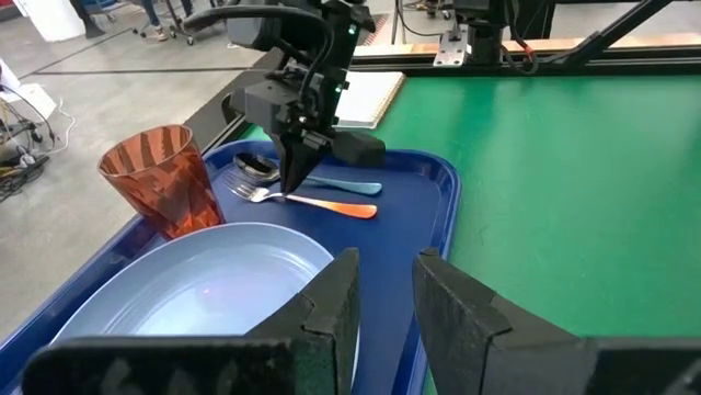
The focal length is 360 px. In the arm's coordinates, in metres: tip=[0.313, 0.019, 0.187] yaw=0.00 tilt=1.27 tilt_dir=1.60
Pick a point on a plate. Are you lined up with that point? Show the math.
Plate: pixel (208, 286)
Going straight down, the gripper lands: below the picture
Offset right in the picture: about -0.177 m
Offset up in the picture: about 0.156 m
Picture right, in the arm's axes = (cos(yaw), sin(yaw)) = (cos(0.00), sin(0.00)) = (1.000, 0.000)
Picture up, in the arm's axes = (-sin(yaw), cos(yaw)) = (0.000, 1.000)
Move = offset right * picture right + offset up * picture up = -0.177 * (1.000, 0.000) + 0.156 * (0.000, 1.000) = (-0.177, 0.156) m
Goal = tip + move = (0.313, 0.019) + (-0.177, 0.156) = (0.136, 0.175) m
Length of the move = sqrt((-0.177)^2 + 0.156^2) = 0.236 m
Lined up (within 0.02 m)? 0.236 >= 0.02, so no
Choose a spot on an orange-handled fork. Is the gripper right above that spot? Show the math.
Orange-handled fork: pixel (328, 205)
Going straight down, the gripper lands: below the picture
Offset right in the picture: about -0.060 m
Offset up in the picture: about 0.262 m
Picture right, in the arm's axes = (cos(yaw), sin(yaw)) = (cos(0.00), sin(0.00)) = (1.000, 0.000)
Picture up, in the arm's axes = (-sin(yaw), cos(yaw)) = (0.000, 1.000)
Move = offset right * picture right + offset up * picture up = -0.060 * (1.000, 0.000) + 0.262 * (0.000, 1.000) = (-0.060, 0.262) m
Goal = tip + move = (0.313, 0.019) + (-0.060, 0.262) = (0.253, 0.281) m
Length of the move = sqrt((-0.060)^2 + 0.262^2) = 0.269 m
Lined up (within 0.02 m)? 0.269 >= 0.02, so no
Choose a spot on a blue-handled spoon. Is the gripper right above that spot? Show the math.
Blue-handled spoon: pixel (349, 188)
Going straight down, the gripper lands: below the picture
Offset right in the picture: about -0.033 m
Offset up in the picture: about 0.290 m
Picture right, in the arm's axes = (cos(yaw), sin(yaw)) = (cos(0.00), sin(0.00)) = (1.000, 0.000)
Picture up, in the arm's axes = (-sin(yaw), cos(yaw)) = (0.000, 1.000)
Move = offset right * picture right + offset up * picture up = -0.033 * (1.000, 0.000) + 0.290 * (0.000, 1.000) = (-0.033, 0.290) m
Goal = tip + move = (0.313, 0.019) + (-0.033, 0.290) = (0.280, 0.309) m
Length of the move = sqrt((-0.033)^2 + 0.290^2) = 0.292 m
Lined up (within 0.02 m)? 0.292 >= 0.02, so no
